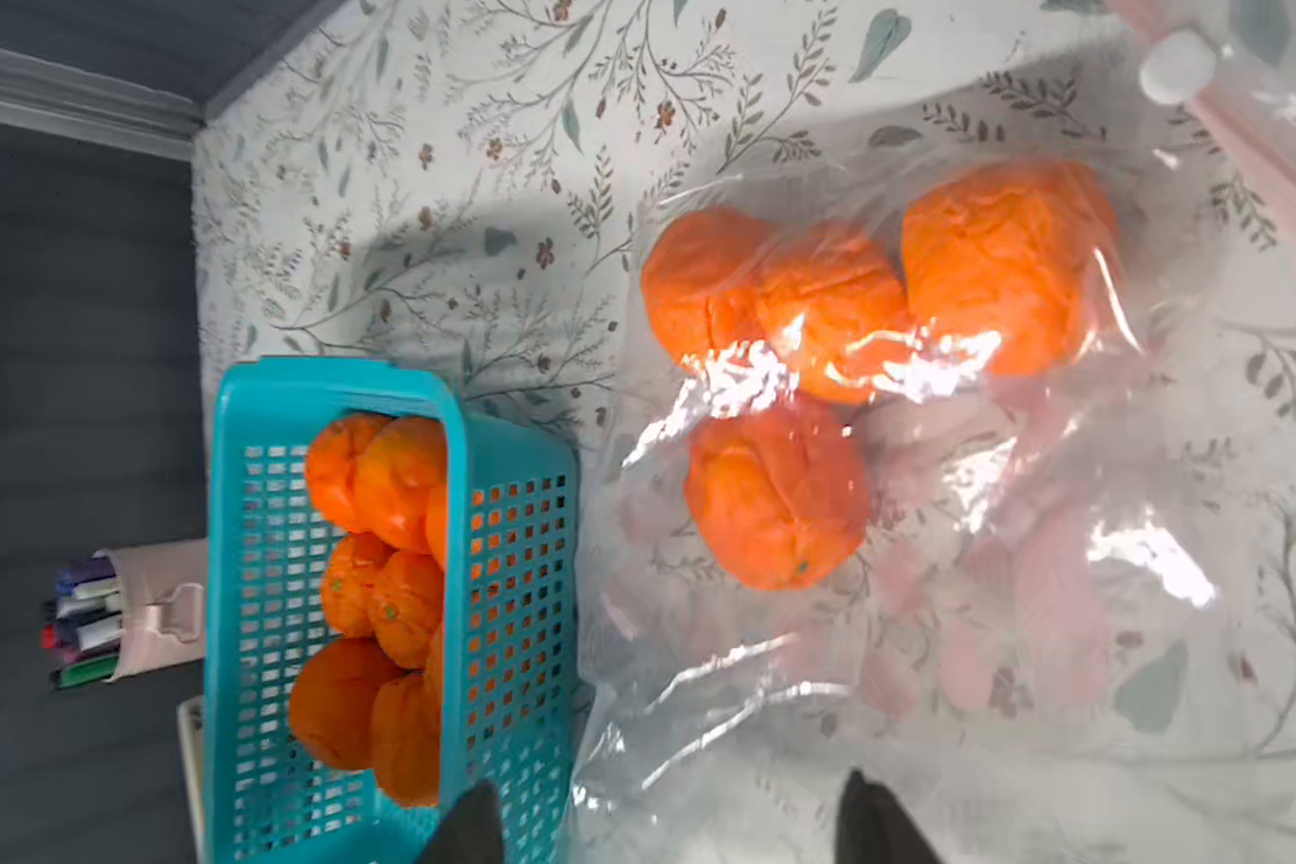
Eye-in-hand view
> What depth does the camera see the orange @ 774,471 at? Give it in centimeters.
~29.6 cm
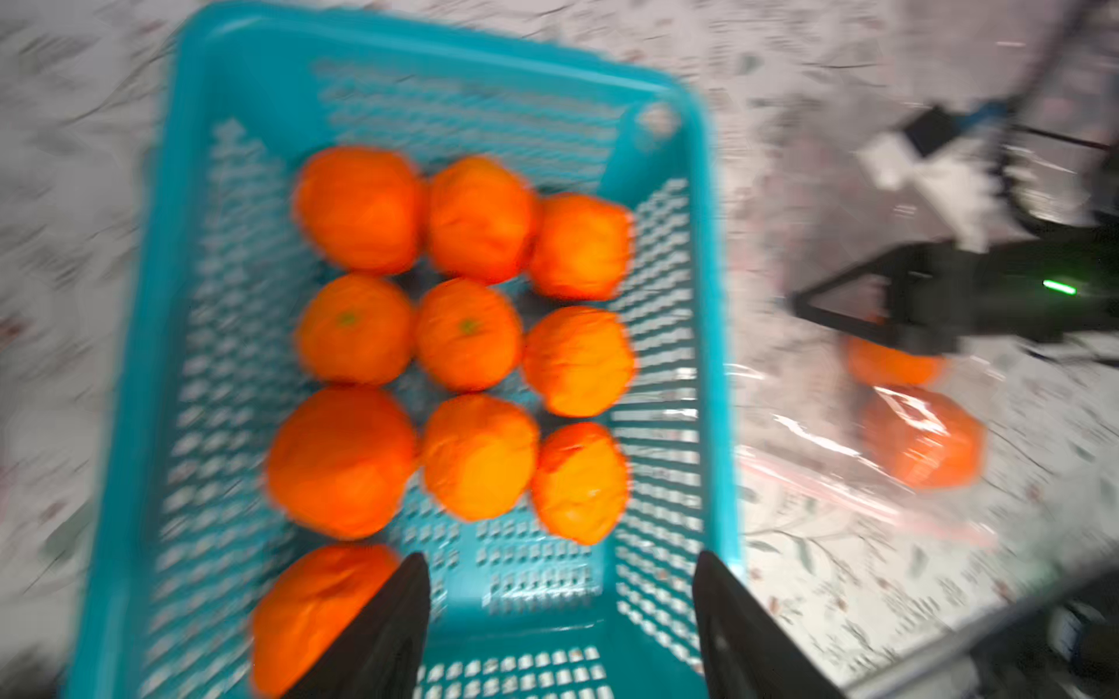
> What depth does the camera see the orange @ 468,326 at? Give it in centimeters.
~22.7 cm
